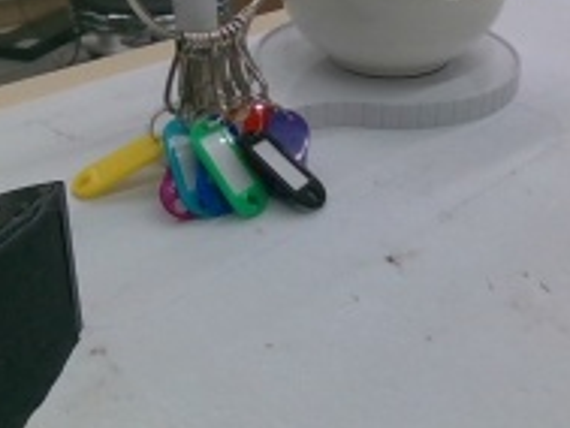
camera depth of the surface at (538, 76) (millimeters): 419
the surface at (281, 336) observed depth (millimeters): 223
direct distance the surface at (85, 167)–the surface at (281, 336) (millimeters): 152
